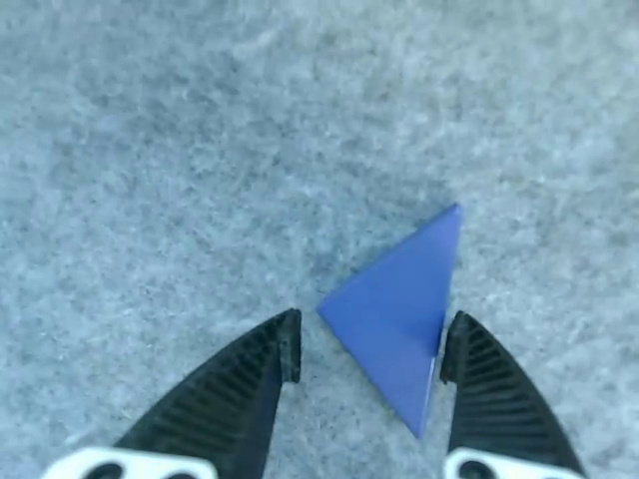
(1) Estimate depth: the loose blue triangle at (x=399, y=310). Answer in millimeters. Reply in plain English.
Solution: Its depth is about 116mm.
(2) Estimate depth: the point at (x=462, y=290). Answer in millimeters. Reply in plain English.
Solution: Its depth is about 125mm.
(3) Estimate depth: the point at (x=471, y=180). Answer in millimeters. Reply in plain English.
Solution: Its depth is about 119mm.
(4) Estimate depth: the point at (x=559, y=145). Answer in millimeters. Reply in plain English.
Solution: Its depth is about 114mm.
